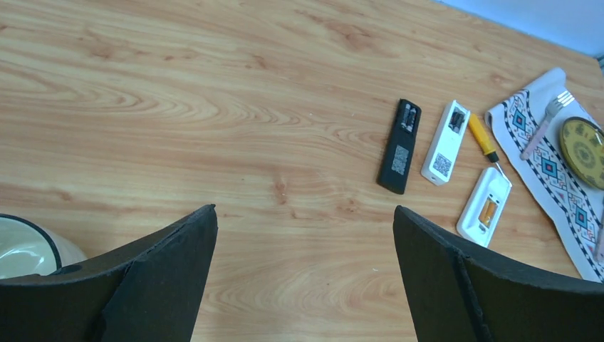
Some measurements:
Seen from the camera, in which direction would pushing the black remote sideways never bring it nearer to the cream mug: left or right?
right
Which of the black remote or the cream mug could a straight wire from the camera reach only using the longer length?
the black remote
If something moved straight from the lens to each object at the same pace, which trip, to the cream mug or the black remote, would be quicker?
the cream mug
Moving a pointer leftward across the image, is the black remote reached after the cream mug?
no
